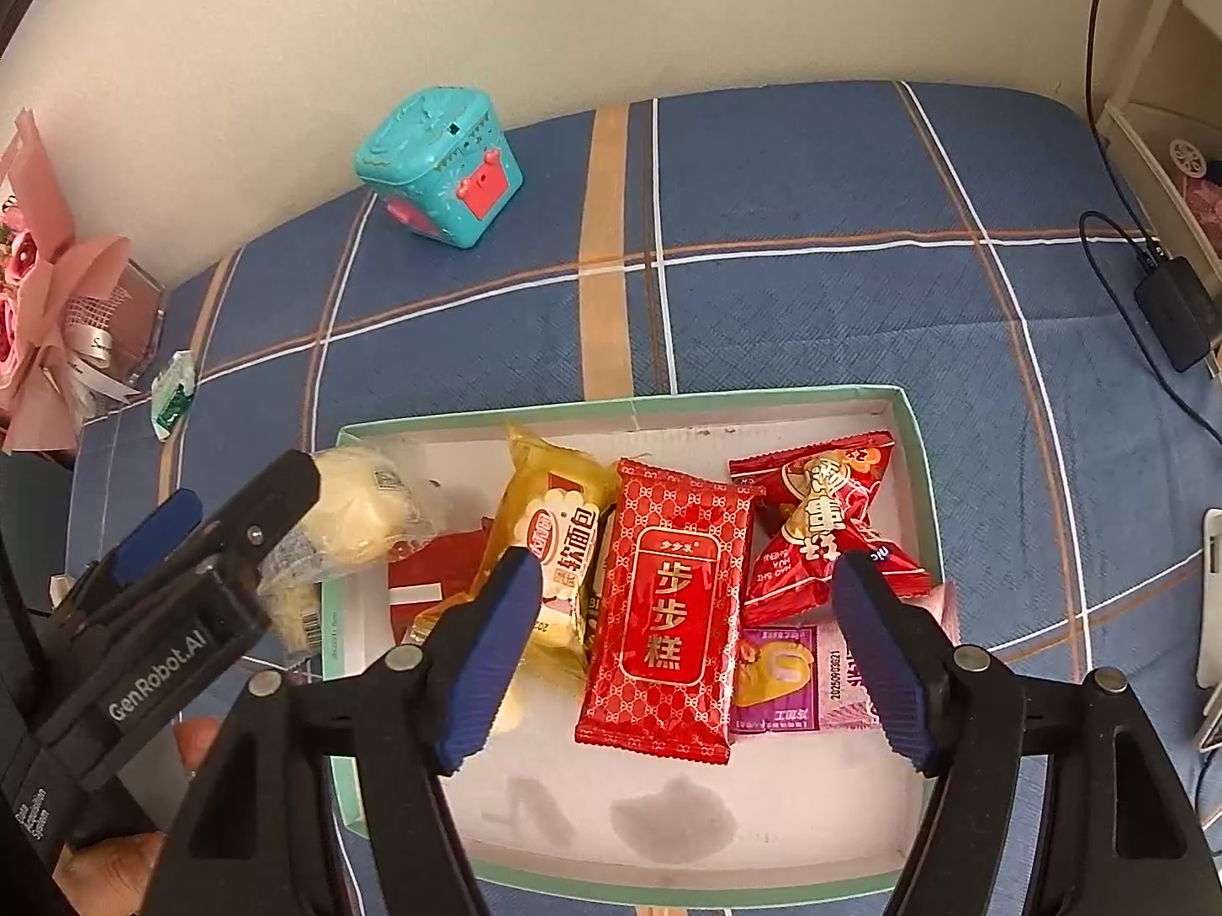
Q: Jaw opening for the red candy bag at pixel (661, 676)? Round it.
A: 2 inches or so.
Q: Let me know the depth of the red candy bag at pixel (661, 676). Round it.
A: Roughly 7 inches.
Q: Straight-line distance, the red candy bag at pixel (661, 676) to the mint-rimmed white box at pixel (806, 817)? Round it.
A: Straight line: 4 inches.
Q: What depth does the camera see the mint-rimmed white box at? Round it.
A: It's roughly 7 inches from the lens.
